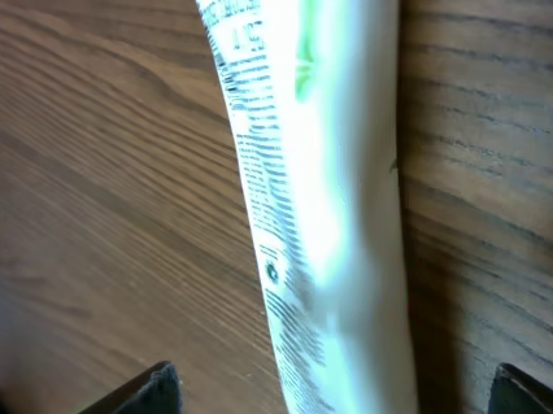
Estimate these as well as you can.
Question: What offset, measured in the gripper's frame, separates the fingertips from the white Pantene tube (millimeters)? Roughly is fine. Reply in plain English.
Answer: Go 7 mm left, 69 mm up and 38 mm forward.

